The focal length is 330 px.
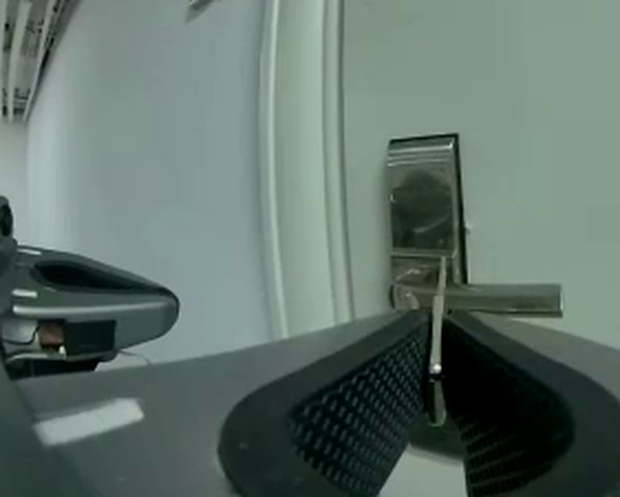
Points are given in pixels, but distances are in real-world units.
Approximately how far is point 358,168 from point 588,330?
246mm

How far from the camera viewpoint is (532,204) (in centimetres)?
20.7

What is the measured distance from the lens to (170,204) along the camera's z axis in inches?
24.66

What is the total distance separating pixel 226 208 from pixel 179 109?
0.225 meters

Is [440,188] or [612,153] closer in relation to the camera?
[612,153]

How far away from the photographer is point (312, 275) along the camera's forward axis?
1.232 ft

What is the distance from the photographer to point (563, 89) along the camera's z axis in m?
0.170

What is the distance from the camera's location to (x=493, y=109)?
0.212 m

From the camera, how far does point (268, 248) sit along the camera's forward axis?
15.84 inches

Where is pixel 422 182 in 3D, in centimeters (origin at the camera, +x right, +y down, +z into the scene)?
(9.1, -5.4, 26.4)

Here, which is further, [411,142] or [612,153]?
[411,142]

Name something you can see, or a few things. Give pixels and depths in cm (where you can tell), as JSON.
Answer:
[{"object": "lock plate", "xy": [426, 195], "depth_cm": 26.3}, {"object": "key", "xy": [440, 305]}]

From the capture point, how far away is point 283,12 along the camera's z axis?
338 mm

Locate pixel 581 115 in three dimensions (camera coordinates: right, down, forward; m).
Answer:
(0.185, -0.088, 0.166)

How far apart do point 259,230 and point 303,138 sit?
13.8 centimetres

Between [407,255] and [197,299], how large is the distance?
42.0cm

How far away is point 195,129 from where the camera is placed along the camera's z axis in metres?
0.536
